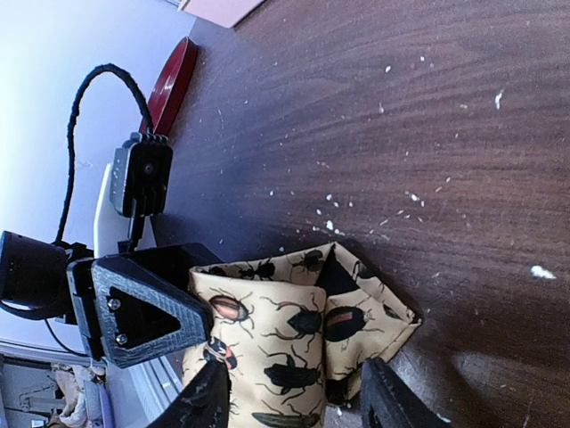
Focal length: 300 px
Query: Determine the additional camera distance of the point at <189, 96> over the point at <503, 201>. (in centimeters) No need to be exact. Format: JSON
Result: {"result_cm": 36}
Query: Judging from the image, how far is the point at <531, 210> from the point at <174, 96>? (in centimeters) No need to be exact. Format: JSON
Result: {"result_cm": 52}
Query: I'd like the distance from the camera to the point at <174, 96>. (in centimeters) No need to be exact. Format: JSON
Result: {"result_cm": 47}
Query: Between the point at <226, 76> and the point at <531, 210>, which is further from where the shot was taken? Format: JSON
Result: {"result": "point at <226, 76>"}
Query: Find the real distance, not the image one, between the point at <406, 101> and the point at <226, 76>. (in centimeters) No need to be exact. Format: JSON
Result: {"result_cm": 27}
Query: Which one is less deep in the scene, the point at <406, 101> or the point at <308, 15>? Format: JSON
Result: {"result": "point at <406, 101>"}
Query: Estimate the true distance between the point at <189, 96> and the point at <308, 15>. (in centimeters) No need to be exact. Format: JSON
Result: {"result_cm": 29}
